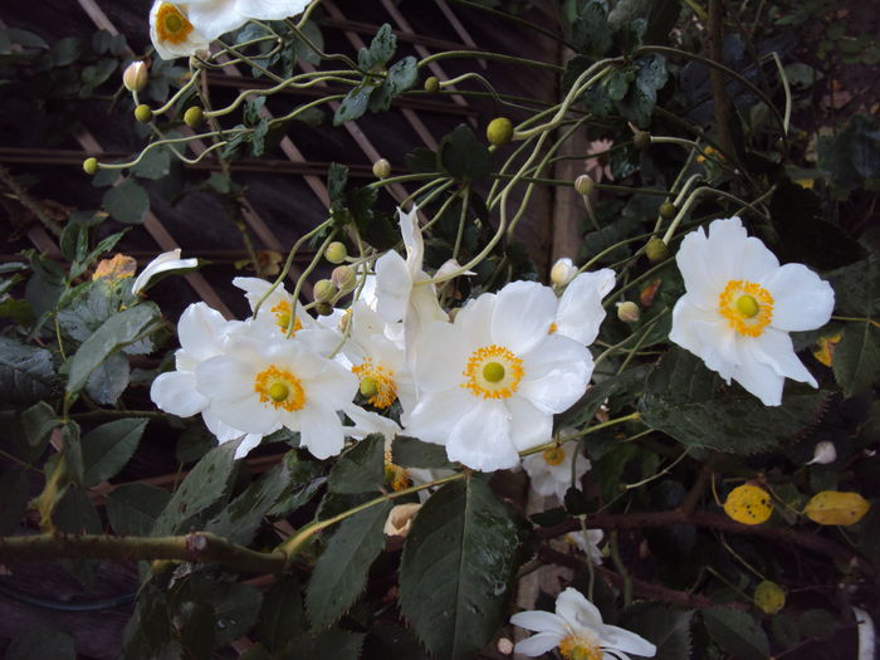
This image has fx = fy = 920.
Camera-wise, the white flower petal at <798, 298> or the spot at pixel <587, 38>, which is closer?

the white flower petal at <798, 298>

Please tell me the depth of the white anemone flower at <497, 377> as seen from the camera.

~34.7 cm

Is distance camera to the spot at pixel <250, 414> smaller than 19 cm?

no

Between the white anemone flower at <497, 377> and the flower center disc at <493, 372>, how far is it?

~0.3 cm

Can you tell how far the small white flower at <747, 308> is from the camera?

~33.7 cm

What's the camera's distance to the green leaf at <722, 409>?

~34.8 cm

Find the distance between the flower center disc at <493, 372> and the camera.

~34.6 cm

